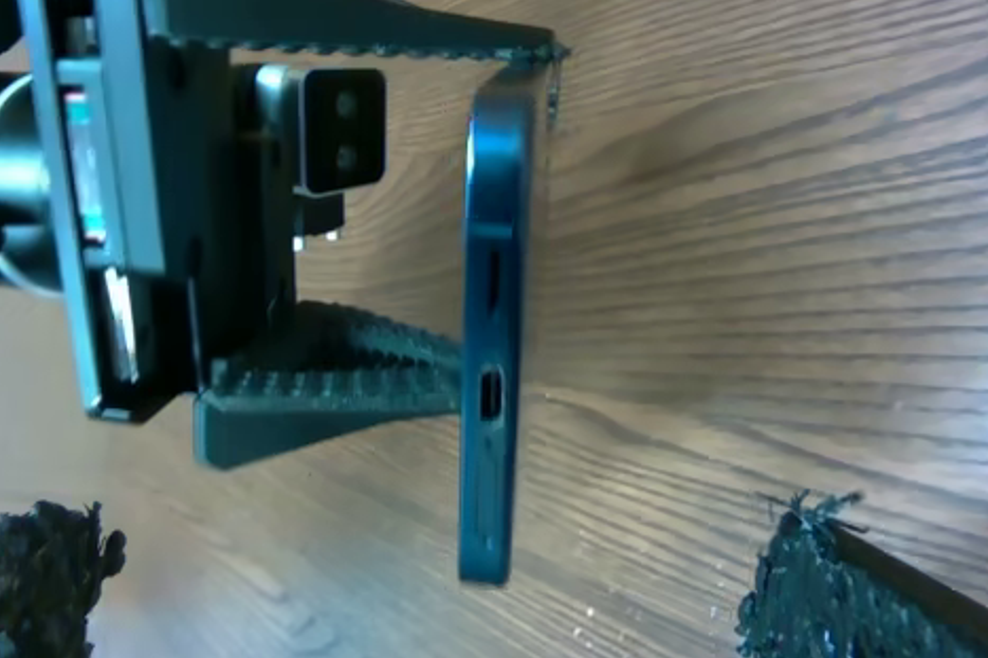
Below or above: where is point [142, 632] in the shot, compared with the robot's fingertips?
below
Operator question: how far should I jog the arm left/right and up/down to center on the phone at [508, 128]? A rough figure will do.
right 0 inches, then up 2 inches
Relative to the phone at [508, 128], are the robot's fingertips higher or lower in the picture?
lower
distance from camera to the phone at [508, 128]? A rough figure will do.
3 inches
